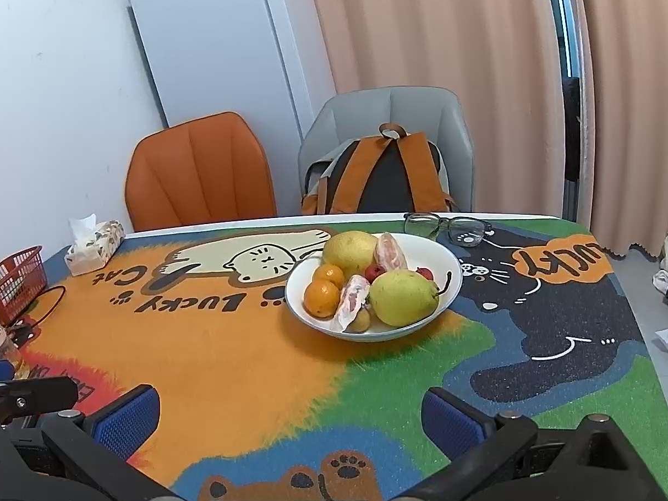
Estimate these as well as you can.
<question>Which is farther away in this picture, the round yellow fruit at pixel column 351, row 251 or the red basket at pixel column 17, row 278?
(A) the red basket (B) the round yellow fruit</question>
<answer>A</answer>
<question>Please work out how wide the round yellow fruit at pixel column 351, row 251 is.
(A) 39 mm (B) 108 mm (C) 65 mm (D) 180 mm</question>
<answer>C</answer>
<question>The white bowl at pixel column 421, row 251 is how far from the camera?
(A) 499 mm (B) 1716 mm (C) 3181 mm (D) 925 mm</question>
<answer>A</answer>
